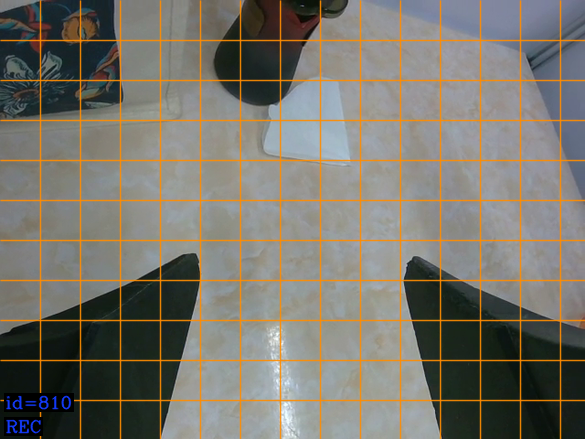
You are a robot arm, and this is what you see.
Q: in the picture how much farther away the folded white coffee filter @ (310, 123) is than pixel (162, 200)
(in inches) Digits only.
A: 3.5
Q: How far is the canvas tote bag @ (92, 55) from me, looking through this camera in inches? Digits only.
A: 9.3
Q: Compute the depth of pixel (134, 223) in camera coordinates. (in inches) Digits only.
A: 12.2
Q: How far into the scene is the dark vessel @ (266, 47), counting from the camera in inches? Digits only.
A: 13.2
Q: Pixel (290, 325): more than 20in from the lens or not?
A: no
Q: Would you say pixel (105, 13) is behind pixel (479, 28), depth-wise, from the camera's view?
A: no
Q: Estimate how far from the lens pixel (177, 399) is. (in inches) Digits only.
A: 11.1
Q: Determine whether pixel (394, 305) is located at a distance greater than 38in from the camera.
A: no
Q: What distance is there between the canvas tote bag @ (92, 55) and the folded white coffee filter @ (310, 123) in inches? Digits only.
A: 9.2
